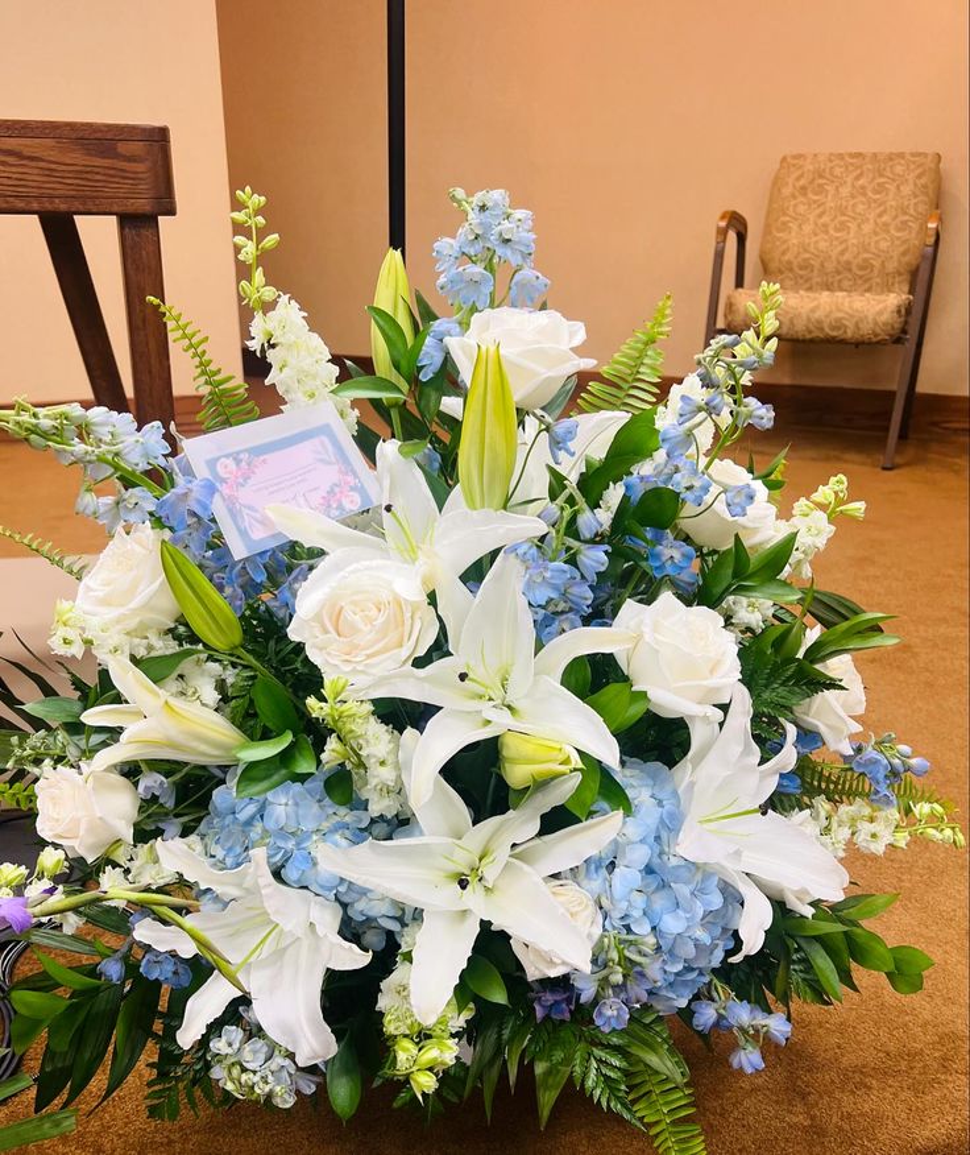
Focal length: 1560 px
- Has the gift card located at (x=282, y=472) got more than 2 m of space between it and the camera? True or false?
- false
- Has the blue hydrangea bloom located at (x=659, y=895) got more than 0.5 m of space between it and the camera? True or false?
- true
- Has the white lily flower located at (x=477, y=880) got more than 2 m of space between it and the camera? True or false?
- false
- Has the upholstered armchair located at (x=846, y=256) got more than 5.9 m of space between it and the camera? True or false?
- false
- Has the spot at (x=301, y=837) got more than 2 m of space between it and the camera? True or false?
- false
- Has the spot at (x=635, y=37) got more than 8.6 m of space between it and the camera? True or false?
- false
